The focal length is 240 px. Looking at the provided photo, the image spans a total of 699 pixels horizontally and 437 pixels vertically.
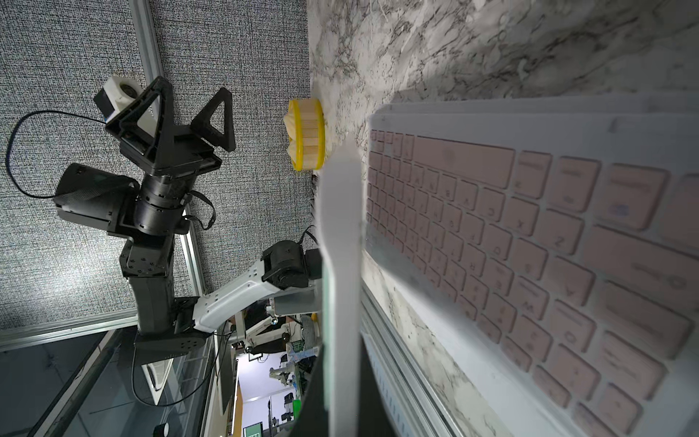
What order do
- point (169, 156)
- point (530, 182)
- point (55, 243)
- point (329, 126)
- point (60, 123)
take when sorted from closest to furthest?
1. point (530, 182)
2. point (169, 156)
3. point (329, 126)
4. point (60, 123)
5. point (55, 243)

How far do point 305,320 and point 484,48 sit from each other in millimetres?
913

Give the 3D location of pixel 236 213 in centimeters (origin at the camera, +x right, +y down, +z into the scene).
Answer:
(-33.9, 0.2, 79.1)

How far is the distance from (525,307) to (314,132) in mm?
518

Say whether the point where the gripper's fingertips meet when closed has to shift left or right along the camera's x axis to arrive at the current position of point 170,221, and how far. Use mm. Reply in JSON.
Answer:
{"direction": "left", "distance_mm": 238}

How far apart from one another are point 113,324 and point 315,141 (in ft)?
2.801

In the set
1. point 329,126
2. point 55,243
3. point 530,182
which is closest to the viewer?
point 530,182

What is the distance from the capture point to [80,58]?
614mm

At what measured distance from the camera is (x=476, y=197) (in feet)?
0.473

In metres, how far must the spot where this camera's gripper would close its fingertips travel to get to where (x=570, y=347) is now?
0.096

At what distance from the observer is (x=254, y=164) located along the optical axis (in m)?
0.760

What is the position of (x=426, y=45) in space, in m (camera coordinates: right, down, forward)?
(0.074, -0.135, 0.210)

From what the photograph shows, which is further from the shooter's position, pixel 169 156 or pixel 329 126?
pixel 329 126

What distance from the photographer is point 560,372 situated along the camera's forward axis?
0.107 meters

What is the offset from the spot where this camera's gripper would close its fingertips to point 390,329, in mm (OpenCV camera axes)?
(65, 96, 234)

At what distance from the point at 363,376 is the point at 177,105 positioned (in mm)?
836

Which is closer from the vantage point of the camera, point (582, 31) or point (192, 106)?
point (582, 31)

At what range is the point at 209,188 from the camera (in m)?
0.755

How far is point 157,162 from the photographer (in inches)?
10.02

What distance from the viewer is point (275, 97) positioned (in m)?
0.722

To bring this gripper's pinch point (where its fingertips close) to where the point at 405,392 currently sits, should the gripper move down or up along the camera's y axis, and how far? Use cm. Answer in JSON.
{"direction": "down", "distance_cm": 15.5}

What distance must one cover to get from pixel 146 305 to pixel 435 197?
503mm

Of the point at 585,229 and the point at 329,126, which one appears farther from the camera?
the point at 329,126

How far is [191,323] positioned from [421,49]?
0.605 m

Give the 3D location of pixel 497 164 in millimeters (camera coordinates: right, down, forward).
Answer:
(83, -24, 130)

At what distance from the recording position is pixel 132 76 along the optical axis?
64.8 centimetres

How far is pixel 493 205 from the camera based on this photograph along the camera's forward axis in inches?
5.25
